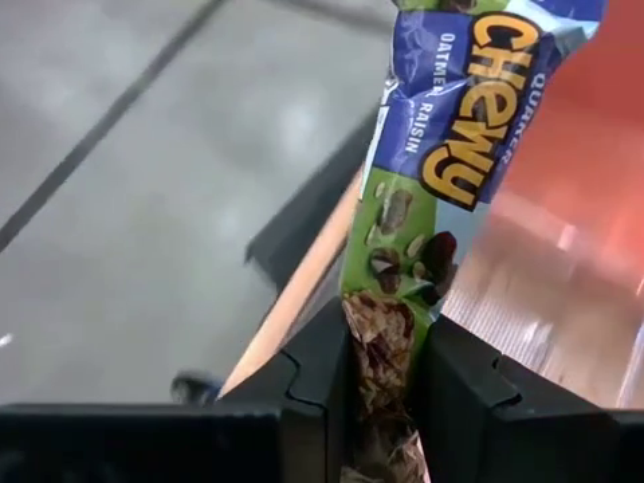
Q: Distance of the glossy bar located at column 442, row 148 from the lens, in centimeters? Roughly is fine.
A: ~8 cm
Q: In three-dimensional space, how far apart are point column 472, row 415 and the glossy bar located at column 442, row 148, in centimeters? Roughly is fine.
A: ~4 cm
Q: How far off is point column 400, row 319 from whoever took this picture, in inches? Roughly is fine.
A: ~3 in
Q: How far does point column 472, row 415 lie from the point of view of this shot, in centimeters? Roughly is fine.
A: ~6 cm
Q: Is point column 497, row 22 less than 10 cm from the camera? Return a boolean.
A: true
